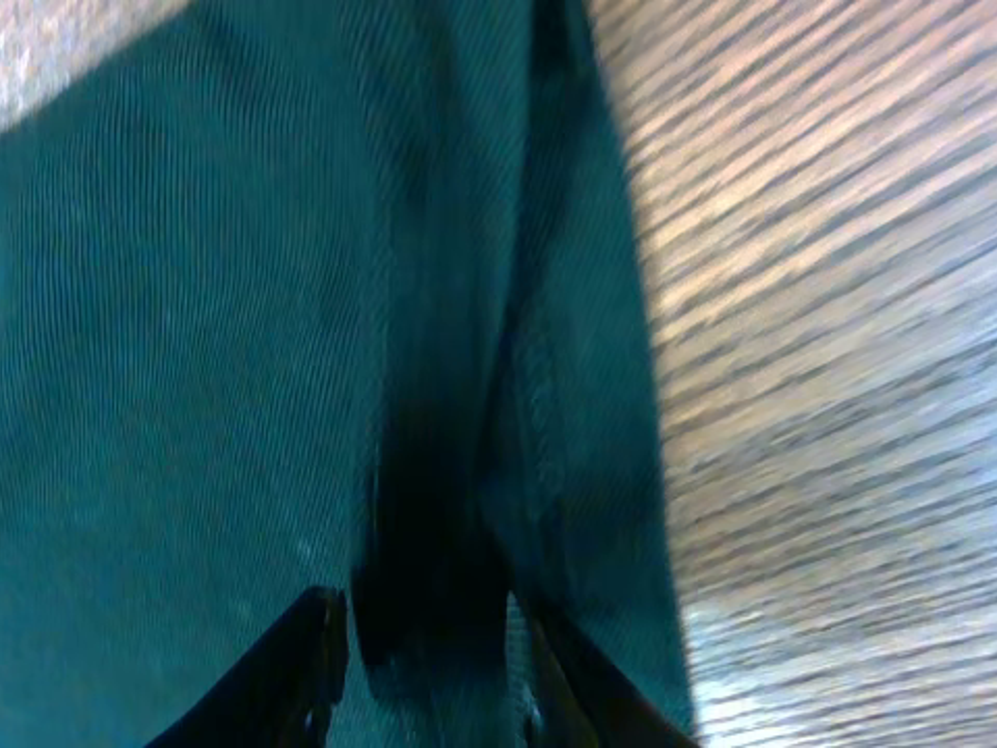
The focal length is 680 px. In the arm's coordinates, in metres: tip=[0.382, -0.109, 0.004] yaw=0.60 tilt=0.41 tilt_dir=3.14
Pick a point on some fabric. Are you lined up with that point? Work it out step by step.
Fabric: at (212, 362)
Going straight down, the gripper lands at: (453, 574)
Offset right in the image ≈ -0.045 m
Offset up in the image ≈ 0.030 m
Image right, in the arm's axes = (cos(yaw), sin(yaw)) = (cos(0.60), sin(0.60)) = (0.825, 0.565)
Image up, in the arm's axes = (-sin(yaw), cos(yaw)) = (-0.565, 0.825)
Move = offset right * image right + offset up * image up = -0.045 * (0.825, 0.565) + 0.030 * (-0.565, 0.825) = (-0.054, -0.001) m
Goal = tip + move = (0.382, -0.109) + (-0.054, -0.001) = (0.328, -0.110) m
Distance to move = sqrt((-0.054)^2 + (-0.001)^2) = 0.054 m
Lined up (within 0.02 m)? 0.054 >= 0.02, so no
